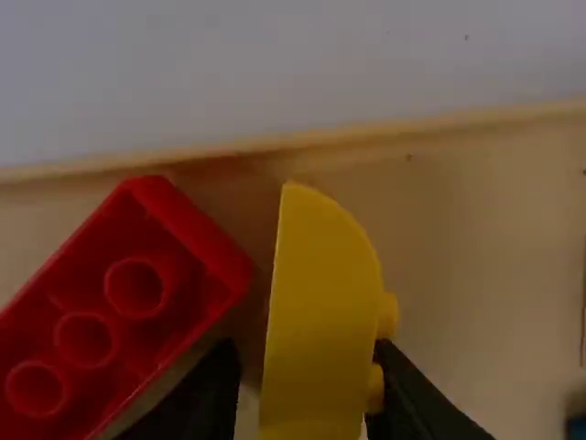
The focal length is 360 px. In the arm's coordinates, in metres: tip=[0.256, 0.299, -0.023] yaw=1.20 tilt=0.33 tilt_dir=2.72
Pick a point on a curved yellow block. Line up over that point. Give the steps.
Curved yellow block: pixel (320, 322)
Going straight down, the gripper lands at: (302, 353)
Gap right in the picture ≈ 0.003 m
Gap up in the picture ≈ 0.018 m
Picture right, in the arm's axes = (cos(yaw), sin(yaw)) = (cos(1.20), sin(1.20)) = (0.362, 0.932)
Picture up, in the arm's axes = (-sin(yaw), cos(yaw)) = (-0.932, 0.362)
Move = gap right × picture right + gap up × picture up = 0.003 × (0.362, 0.932) + 0.018 × (-0.932, 0.362) = (-0.016, 0.009) m
Target = tip + move = (0.256, 0.299) + (-0.016, 0.009) = (0.240, 0.308) m
Length of the move = √((-0.016)² + 0.009²) = 0.018 m
Lined up already (within 0.02 m)? 0.018 < 0.02, so yes
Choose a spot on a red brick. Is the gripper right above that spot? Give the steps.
Red brick: pixel (129, 302)
Going straight down, the gripper lands at: (302, 353)
Gap right in the picture ≈ -0.037 m
Gap up in the picture ≈ 0.020 m
Picture right, in the arm's axes = (cos(yaw), sin(yaw)) = (cos(1.20), sin(1.20)) = (0.362, 0.932)
Picture up, in the arm's axes = (-sin(yaw), cos(yaw)) = (-0.932, 0.362)
Move = gap right × picture right + gap up × picture up = -0.037 × (0.362, 0.932) + 0.020 × (-0.932, 0.362) = (-0.032, -0.027) m
Target = tip + move = (0.256, 0.299) + (-0.032, -0.027) = (0.224, 0.272) m
Length of the move = √((-0.032)² + (-0.027)²) = 0.042 m
Lined up (within 0.02 m)? 0.042 ≥ 0.02, so no
